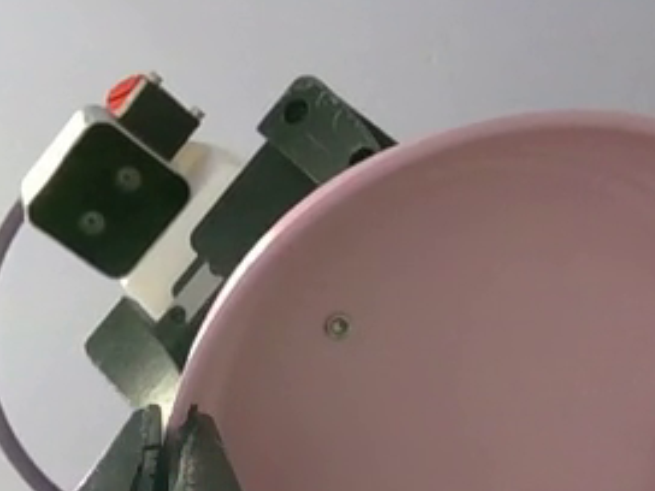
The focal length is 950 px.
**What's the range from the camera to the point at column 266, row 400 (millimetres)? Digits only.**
154

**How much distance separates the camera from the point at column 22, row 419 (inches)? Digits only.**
35

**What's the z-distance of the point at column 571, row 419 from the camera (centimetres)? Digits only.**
16

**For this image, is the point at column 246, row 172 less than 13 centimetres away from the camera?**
Nope

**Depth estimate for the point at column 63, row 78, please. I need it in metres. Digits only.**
0.84

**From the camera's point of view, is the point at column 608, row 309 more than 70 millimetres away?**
Yep

